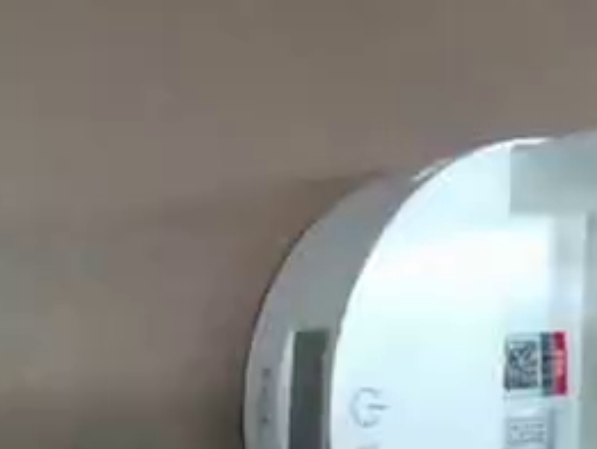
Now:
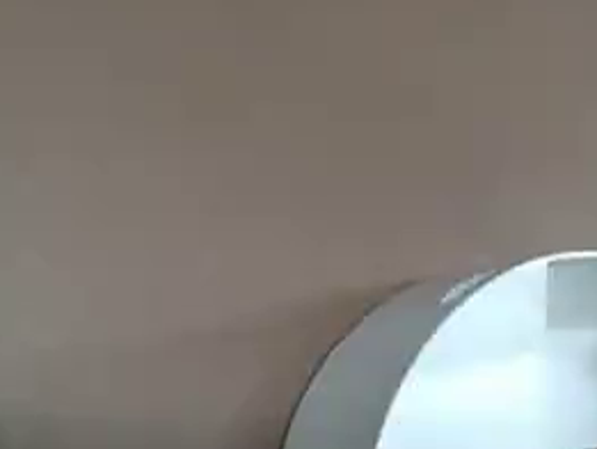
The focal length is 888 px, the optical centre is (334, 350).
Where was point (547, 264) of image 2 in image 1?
[512, 147]
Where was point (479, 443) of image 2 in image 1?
[444, 312]
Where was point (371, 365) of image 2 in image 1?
[343, 239]
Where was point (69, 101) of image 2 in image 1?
out of view
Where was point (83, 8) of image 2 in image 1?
out of view
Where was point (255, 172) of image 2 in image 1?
[231, 54]
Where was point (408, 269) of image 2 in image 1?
[377, 158]
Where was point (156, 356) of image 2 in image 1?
[135, 227]
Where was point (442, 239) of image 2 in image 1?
[411, 131]
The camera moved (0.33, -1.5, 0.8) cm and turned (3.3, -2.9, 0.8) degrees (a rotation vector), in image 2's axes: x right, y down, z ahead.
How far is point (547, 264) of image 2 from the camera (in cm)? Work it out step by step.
Match in image 1: (512, 147)
Lens distortion: small
Corrected for the turn = (512, 147) rotated by (-3.3, 2.9, -0.8) degrees = (554, 195)
Parallax in y = 195 - 264 = -69 px
Pixels from centre = 195 - 350 = -155 px
Depth = (focal length * move down - pixels from centre * move ahead) / parallax = (888 * (-1.5) - (-155) * 0.8) / (-69) = (-1332 - (-124)) / (-69) = -1208 / (-69) = 17.5 cm
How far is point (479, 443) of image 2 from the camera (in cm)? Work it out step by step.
Match in image 1: (444, 312)
Lens distortion: small
Corrected for the turn = (444, 312) rotated by (-3.3, 2.9, -0.8) degrees = (490, 361)
Parallax in y = 361 - 443 = -82 px
Pixels from centre = 361 - 350 = 11 px
Depth = (focal length * move down - pixels from centre * move ahead) / parallax = (888 * (-1.5) - 11 * 0.8) / (-82) = (-1332 - 8.8) / (-82) = -1340.8 / (-82) = 16.4 cm
